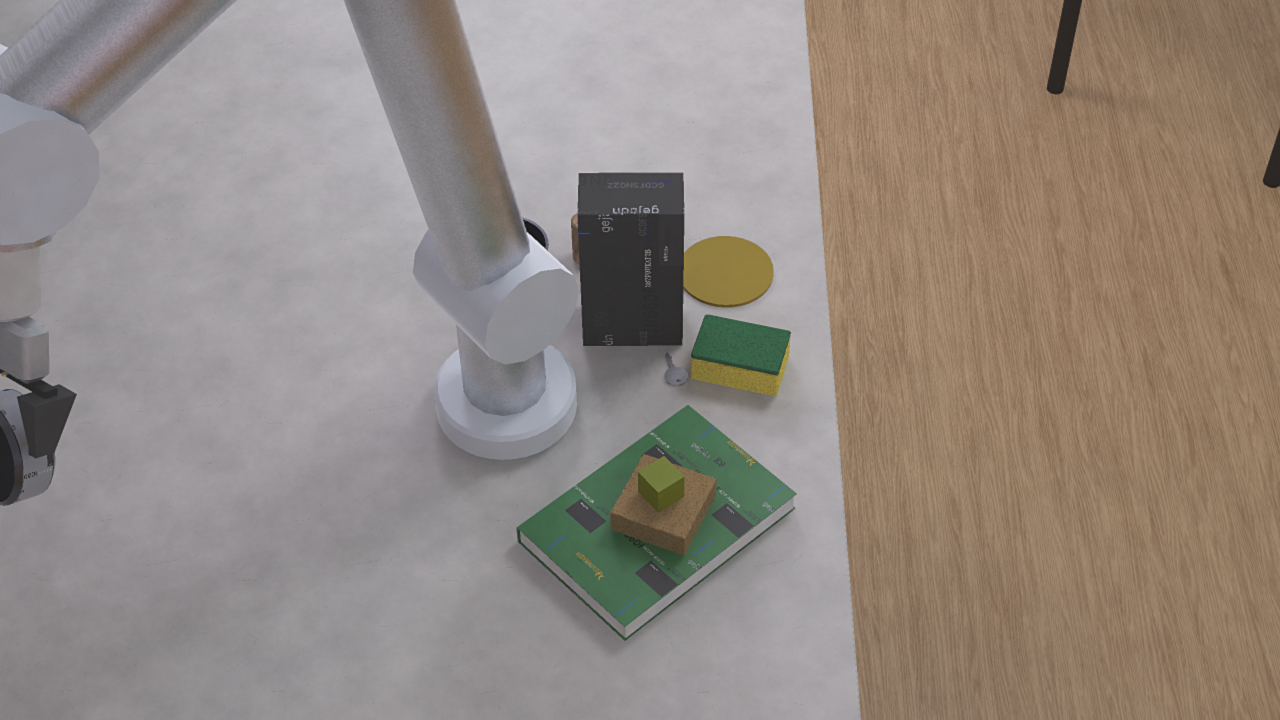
* **distance from the sponge near (740, 355) to the box near (631, 258):** 0.14 meters
* **distance from the coaster near (726, 271) to the spot at (652, 261):** 0.17 meters
* **estimated depth of the sponge near (740, 355):** 1.87 meters
* **dist the spot at (614, 489) to the spot at (666, 375):** 0.17 meters
* **closer to viewer the spot at (489, 181) vs the box near (631, 258):** the spot at (489, 181)
* **range to the coaster near (726, 271):** 1.99 meters
* **farther from viewpoint the spot at (666, 375) vs the spot at (840, 322):** the spot at (840, 322)
* **the spot at (614, 489) z-depth:** 1.78 meters
